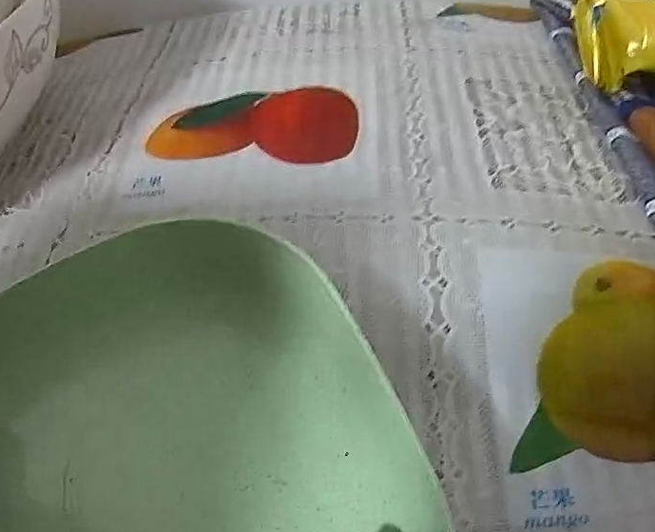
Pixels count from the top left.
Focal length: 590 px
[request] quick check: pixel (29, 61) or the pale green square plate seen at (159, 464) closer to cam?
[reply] The pale green square plate seen at (159, 464).
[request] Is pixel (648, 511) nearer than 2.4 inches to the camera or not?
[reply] No.
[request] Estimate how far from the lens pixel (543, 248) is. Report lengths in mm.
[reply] 176 millimetres.
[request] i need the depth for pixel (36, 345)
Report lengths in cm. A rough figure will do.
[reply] 15 centimetres.
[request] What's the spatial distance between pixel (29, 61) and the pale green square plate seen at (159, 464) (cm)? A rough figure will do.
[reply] 17 centimetres.
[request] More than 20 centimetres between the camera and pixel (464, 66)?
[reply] Yes.
